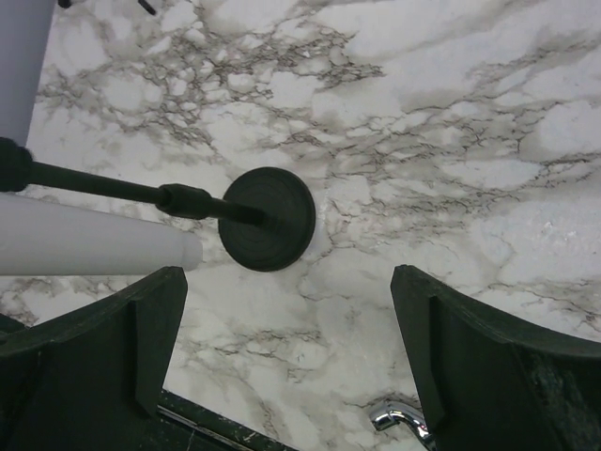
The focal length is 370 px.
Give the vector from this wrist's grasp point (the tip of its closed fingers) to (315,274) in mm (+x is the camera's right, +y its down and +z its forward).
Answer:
(18, 27, 217)

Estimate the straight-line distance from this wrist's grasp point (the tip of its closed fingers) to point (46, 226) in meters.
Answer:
0.112

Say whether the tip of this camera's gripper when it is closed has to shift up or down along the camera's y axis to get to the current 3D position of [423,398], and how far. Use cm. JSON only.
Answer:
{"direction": "down", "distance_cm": 3.4}

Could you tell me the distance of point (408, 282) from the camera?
0.129 metres

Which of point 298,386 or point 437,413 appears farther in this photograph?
point 298,386

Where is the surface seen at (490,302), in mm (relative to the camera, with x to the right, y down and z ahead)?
(156, 62, 304)

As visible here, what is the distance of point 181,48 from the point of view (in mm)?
464

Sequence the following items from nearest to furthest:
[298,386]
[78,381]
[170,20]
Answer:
[78,381] → [298,386] → [170,20]

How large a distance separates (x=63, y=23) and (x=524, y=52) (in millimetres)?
639

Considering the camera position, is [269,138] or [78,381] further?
[269,138]

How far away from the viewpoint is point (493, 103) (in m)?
0.317

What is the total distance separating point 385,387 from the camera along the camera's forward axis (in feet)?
1.082

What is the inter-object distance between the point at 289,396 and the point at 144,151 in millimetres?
344

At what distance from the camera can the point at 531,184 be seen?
300 millimetres

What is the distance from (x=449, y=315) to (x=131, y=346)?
0.284ft

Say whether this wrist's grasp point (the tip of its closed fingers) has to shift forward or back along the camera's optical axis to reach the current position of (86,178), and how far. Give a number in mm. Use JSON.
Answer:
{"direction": "forward", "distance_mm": 50}

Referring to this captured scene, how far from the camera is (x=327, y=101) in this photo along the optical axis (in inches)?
14.89

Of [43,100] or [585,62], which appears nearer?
[585,62]

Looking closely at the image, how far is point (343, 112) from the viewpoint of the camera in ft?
1.216

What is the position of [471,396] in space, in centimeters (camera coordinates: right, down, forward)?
(3.8, 3.8, 8.2)

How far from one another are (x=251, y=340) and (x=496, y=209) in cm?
26.7

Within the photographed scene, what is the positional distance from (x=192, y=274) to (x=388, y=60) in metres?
0.309

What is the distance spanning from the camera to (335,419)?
34.4cm

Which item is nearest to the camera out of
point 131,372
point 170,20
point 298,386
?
point 131,372

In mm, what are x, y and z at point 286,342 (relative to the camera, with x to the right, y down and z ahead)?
(-16, 116, 371)

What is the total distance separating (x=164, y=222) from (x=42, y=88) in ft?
1.126

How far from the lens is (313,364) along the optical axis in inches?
14.09
